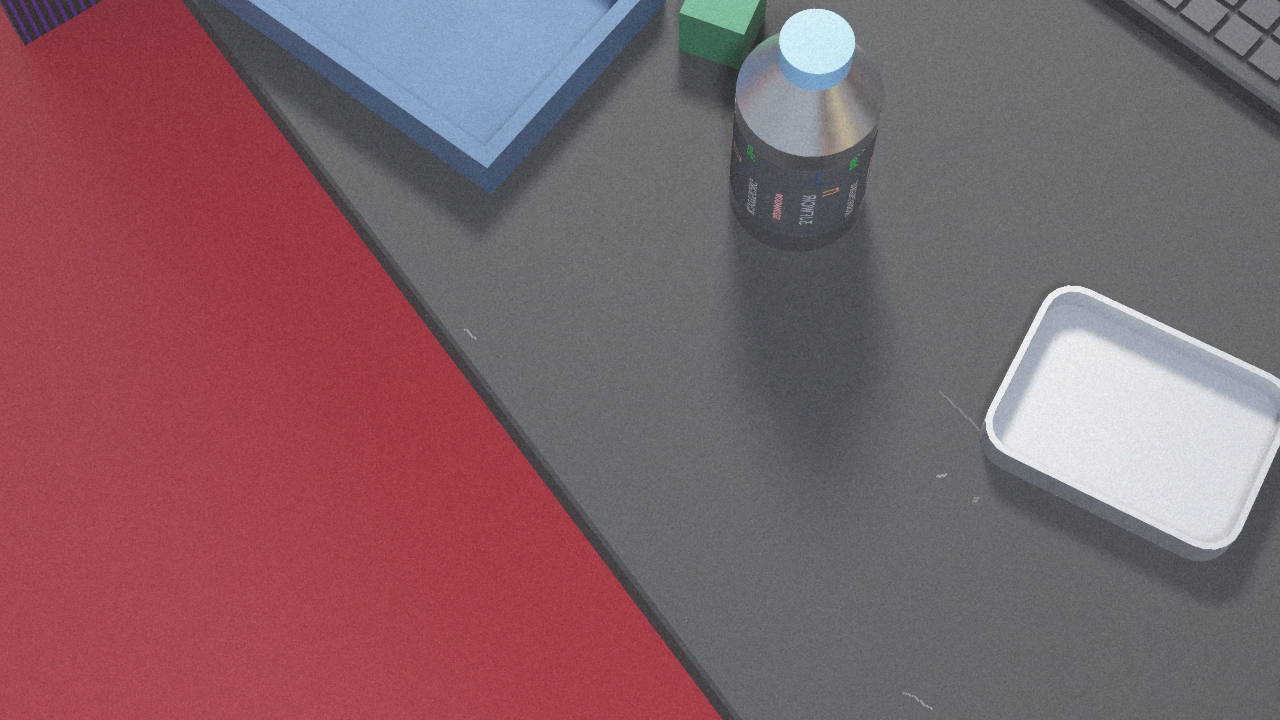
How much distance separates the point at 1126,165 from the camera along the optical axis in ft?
3.069

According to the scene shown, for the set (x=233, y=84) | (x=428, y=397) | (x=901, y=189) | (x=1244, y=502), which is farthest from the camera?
(x=233, y=84)

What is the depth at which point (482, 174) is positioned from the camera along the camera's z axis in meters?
0.918

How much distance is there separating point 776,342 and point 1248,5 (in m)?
0.275

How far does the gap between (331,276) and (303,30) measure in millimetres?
978

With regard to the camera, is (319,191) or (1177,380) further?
(319,191)

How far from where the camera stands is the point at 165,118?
196.7 centimetres

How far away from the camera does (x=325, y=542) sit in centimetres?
180.2

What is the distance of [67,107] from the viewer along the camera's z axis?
77.66 inches

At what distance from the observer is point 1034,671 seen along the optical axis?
0.845 m

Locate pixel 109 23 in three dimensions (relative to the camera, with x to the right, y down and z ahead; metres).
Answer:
(-0.520, -0.330, 2.009)

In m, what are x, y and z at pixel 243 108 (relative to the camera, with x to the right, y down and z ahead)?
(-0.381, -0.242, 1.971)

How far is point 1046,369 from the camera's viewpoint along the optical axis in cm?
89.4

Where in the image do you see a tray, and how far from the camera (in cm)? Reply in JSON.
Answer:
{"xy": [1135, 423], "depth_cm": 88.4}

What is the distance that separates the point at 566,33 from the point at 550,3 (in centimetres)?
1.8

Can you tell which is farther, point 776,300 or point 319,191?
point 319,191

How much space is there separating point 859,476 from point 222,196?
3.876ft

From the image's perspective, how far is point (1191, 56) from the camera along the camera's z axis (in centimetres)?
94.9
